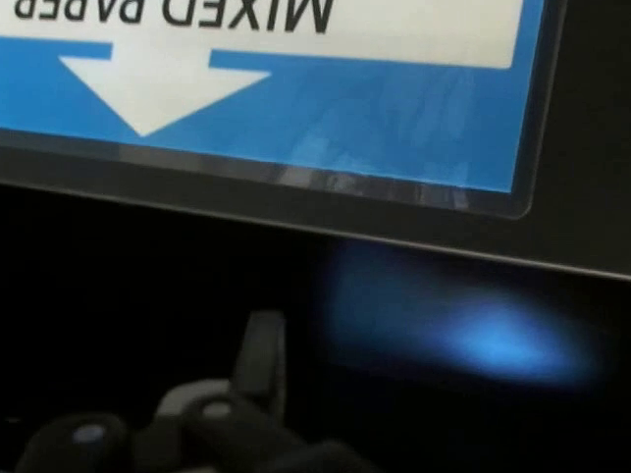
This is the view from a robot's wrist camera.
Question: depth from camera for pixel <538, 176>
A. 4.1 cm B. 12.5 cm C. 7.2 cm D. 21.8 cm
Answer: D. 21.8 cm

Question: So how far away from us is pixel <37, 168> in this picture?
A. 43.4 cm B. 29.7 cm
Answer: B. 29.7 cm

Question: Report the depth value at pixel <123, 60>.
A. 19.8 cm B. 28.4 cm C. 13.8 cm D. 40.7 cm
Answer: B. 28.4 cm

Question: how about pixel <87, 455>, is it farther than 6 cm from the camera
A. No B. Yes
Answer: B. Yes

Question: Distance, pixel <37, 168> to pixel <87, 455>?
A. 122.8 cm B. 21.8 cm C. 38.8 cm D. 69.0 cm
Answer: B. 21.8 cm

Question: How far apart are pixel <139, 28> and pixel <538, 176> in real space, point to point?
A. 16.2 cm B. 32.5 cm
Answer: A. 16.2 cm

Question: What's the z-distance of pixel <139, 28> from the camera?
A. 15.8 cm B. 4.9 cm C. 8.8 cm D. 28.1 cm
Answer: D. 28.1 cm

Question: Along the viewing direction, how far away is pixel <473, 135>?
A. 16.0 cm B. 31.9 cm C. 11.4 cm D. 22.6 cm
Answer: D. 22.6 cm

